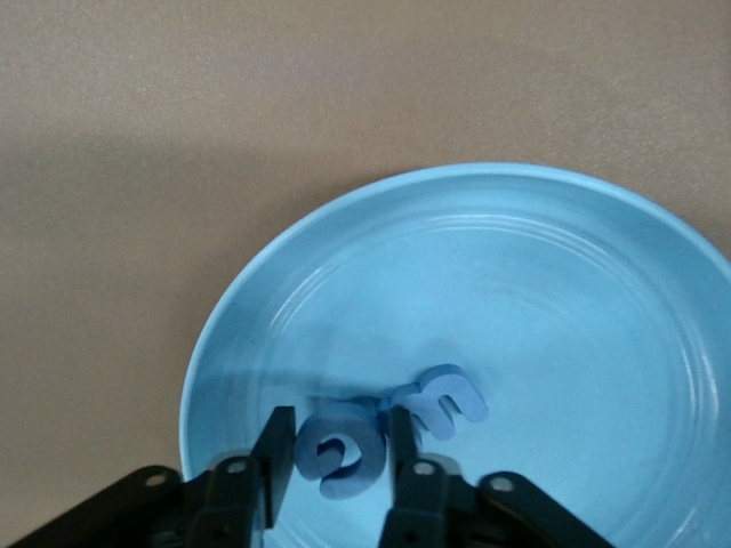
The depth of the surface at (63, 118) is 14.8 cm.
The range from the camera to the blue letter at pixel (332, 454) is 14.4 cm.
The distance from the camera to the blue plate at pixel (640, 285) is 14.5 cm.
